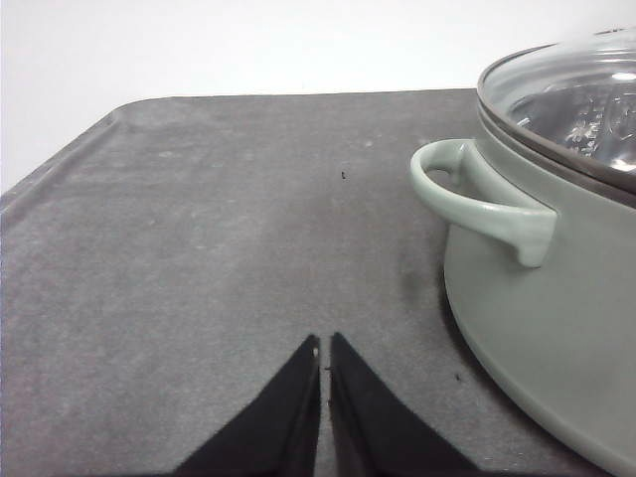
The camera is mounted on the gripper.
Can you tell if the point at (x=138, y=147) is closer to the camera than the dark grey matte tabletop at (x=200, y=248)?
no
